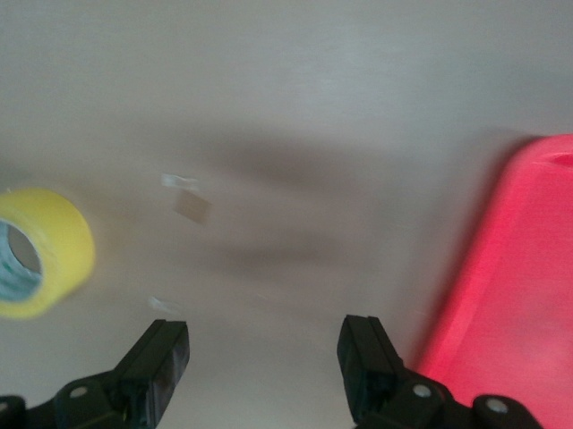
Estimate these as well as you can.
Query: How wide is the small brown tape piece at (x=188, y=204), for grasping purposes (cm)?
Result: roughly 3.1cm
